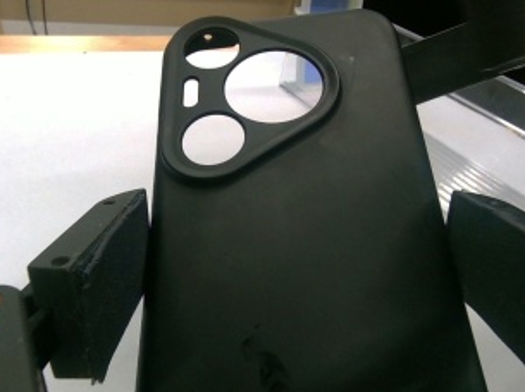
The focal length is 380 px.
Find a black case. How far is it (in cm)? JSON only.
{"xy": [305, 313], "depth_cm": 8.5}
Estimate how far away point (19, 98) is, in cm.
26.9
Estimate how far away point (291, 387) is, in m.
0.080
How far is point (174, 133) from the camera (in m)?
0.100
